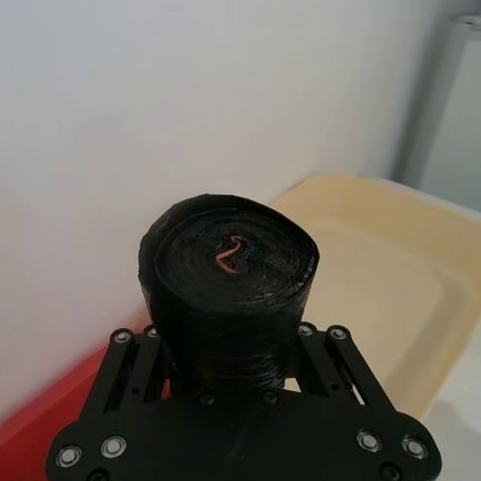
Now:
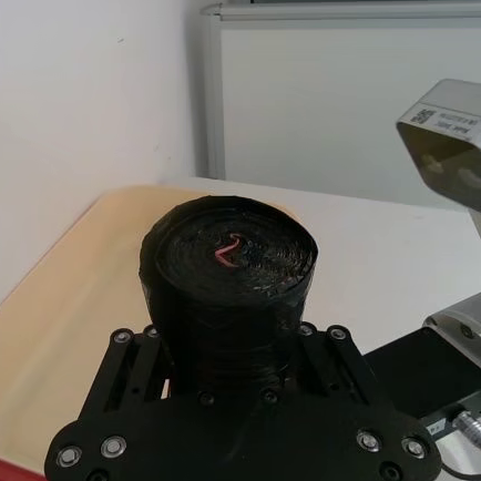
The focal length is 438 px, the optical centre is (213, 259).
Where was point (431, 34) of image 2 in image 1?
out of view
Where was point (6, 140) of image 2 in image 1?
[261, 109]
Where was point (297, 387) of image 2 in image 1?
moved
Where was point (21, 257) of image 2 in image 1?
hidden
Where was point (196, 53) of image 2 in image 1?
[431, 60]
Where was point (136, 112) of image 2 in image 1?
[361, 107]
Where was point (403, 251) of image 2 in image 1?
out of view
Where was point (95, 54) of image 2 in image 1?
[348, 47]
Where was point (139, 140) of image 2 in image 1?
[354, 134]
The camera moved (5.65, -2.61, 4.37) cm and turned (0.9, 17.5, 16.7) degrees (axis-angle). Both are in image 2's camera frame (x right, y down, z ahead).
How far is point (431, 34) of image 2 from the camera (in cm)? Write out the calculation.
Same point in image 1: out of view, so can't triangulate
Depth ≈ 69.4 cm
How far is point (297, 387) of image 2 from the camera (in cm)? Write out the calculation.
Same point in image 1: it moved, so can't triangulate
Depth ≈ 14.9 cm
